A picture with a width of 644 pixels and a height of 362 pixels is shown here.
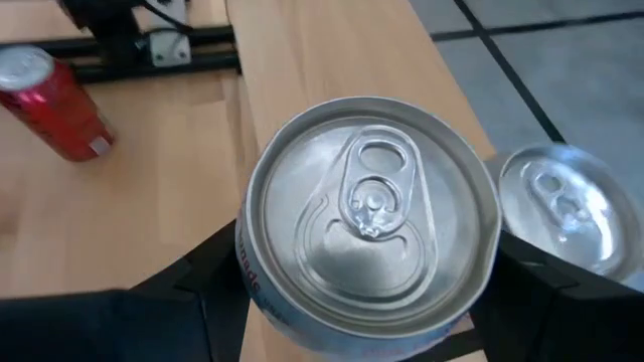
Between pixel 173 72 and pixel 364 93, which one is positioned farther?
pixel 173 72

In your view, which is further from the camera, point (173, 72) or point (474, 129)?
point (173, 72)

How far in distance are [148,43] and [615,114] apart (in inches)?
86.29

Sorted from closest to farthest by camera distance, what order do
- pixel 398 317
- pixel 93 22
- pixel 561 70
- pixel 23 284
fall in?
pixel 398 317, pixel 23 284, pixel 93 22, pixel 561 70

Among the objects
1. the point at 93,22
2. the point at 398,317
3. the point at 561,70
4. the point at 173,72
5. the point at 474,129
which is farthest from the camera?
the point at 561,70

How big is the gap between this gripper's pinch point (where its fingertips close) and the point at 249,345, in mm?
269

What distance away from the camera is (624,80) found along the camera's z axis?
1851mm

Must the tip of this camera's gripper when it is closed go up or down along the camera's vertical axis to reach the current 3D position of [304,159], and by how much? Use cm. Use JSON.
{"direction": "up", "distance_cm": 2.4}

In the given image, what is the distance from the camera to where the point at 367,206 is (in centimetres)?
7.0

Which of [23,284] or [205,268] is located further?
[23,284]

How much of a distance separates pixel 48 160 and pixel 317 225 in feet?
1.496

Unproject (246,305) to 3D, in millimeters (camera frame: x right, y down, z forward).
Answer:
(-21, 34, 91)

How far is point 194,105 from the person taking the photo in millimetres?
450

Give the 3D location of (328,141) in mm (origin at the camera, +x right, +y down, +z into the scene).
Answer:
(2, -10, 82)

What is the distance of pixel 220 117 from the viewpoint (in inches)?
17.49

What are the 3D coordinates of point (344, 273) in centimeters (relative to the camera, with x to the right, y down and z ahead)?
(0.5, 2.0, 7.0)

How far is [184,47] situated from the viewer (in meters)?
0.458

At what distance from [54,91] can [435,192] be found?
14.66 inches

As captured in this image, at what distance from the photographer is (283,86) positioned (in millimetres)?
289

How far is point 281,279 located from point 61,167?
17.26 inches

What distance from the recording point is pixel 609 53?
1.964 meters

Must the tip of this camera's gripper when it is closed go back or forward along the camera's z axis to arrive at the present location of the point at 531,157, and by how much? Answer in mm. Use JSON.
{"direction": "forward", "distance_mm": 27}

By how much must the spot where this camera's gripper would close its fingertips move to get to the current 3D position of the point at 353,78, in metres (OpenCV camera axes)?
(0.019, -0.112, 0.192)

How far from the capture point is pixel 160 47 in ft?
1.474

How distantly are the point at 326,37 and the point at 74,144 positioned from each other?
0.297 metres

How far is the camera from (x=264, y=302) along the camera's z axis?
0.075 meters

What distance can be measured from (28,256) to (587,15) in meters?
3.004
